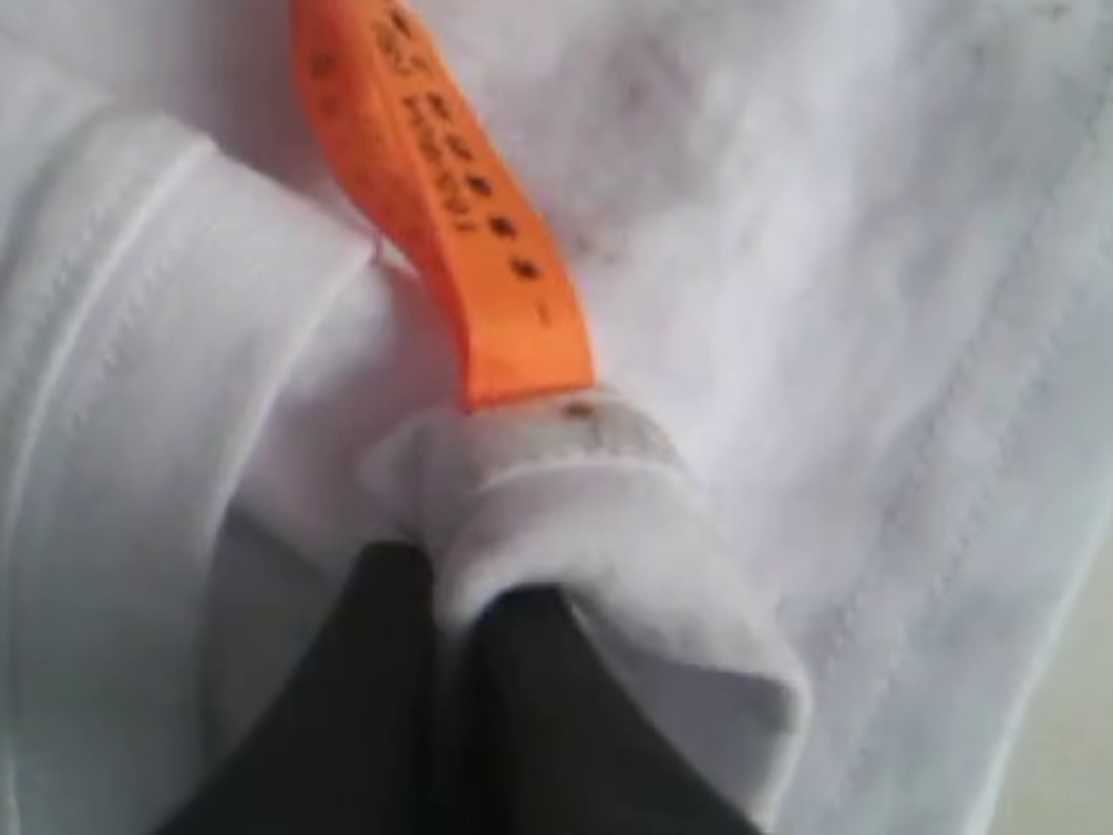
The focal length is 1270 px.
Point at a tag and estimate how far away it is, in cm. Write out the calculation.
Pixel: (405, 143)
Opposite edges: (362, 208), (486, 138)
Apparent span = √((486 − 362)² + (208 − 138)²) = 142 px
Real span ≈ 1.4 cm
Depth = focal length × real span / apparent span = 1270 × 1.4 / 142 = 12.5 cm
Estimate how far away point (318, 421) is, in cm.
12.7
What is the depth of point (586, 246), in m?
0.140
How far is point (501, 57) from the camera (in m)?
0.143
